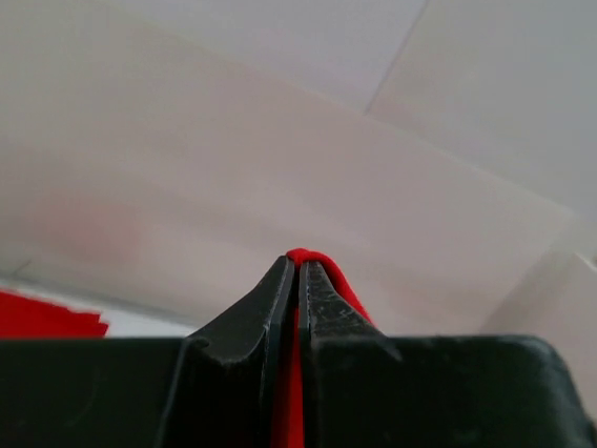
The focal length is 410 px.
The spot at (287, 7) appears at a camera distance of 61.8 cm.
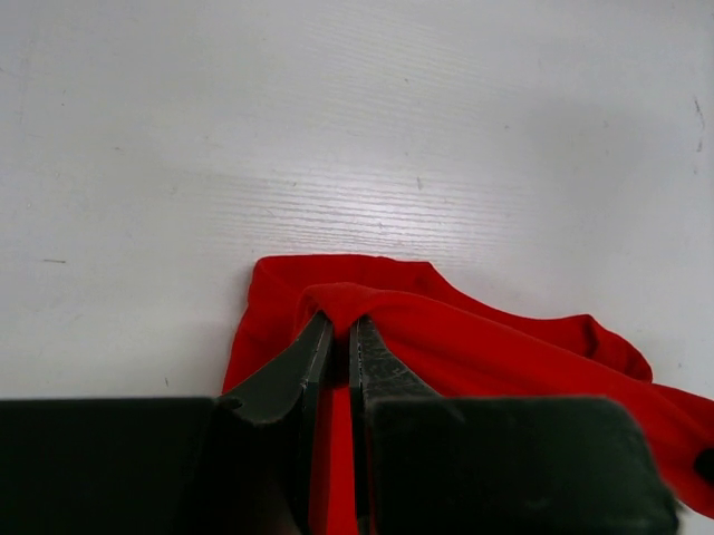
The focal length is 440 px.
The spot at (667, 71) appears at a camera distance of 33.6 cm.
